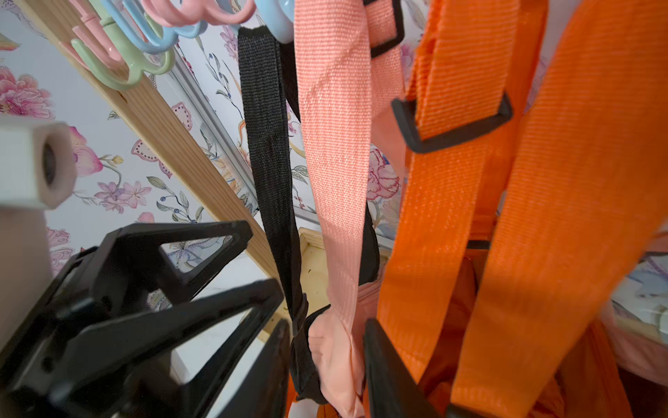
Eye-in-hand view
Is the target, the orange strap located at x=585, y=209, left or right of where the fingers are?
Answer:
Right
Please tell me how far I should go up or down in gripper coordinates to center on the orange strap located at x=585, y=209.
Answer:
Up: 2.0 inches
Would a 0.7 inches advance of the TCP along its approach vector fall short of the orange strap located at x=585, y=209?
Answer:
No
